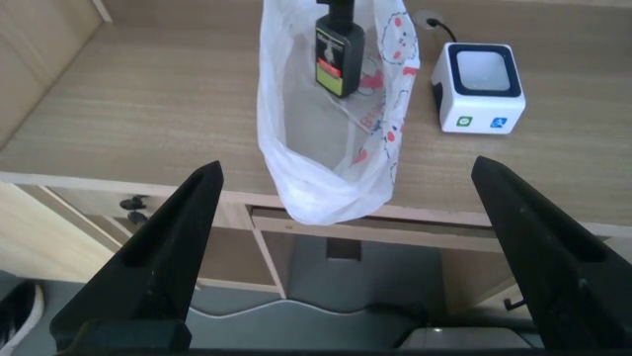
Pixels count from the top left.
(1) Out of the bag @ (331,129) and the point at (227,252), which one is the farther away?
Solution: That would be the point at (227,252).
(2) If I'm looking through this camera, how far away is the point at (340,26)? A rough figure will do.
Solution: Roughly 40cm.
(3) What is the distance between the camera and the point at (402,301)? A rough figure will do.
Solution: I'd say 100cm.
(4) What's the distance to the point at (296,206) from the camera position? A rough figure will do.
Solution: Looks like 34cm.
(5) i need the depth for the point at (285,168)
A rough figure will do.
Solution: Roughly 32cm from the viewpoint.
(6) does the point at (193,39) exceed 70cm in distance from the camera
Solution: No
